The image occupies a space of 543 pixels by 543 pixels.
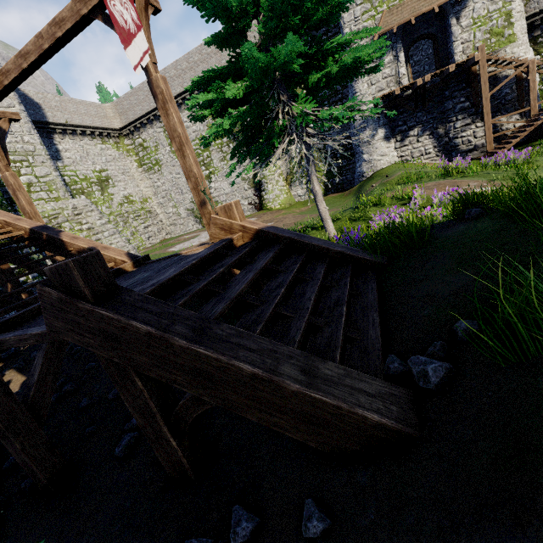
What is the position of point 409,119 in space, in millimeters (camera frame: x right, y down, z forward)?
(10450, -11543, 20578)

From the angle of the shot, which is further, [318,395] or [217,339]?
[217,339]

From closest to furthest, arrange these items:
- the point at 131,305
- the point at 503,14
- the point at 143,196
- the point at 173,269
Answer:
the point at 131,305
the point at 173,269
the point at 503,14
the point at 143,196

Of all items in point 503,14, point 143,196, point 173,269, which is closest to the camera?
point 173,269

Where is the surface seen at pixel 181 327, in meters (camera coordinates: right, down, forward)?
(-0.72, 0.45, 2.16)

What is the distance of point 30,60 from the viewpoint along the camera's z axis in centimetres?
636

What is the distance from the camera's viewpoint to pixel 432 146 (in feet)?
66.8

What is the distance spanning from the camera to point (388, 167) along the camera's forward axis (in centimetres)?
2048

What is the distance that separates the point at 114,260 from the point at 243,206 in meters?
24.9

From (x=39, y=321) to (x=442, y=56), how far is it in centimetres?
2646

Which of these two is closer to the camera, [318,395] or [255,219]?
[318,395]

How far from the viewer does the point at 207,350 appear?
2000 mm

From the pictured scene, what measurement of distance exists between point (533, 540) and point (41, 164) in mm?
21392

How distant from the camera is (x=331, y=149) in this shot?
995 inches

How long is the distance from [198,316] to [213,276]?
3.41 feet

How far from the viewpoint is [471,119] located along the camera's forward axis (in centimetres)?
1888

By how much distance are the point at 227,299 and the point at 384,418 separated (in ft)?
5.87

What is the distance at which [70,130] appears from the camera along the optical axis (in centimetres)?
2561

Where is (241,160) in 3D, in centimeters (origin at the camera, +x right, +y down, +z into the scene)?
(-94, -344, 844)

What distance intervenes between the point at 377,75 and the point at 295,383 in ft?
80.8

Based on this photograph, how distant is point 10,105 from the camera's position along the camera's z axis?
14.6 meters

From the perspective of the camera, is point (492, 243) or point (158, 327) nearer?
point (158, 327)

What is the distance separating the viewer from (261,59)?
593 centimetres
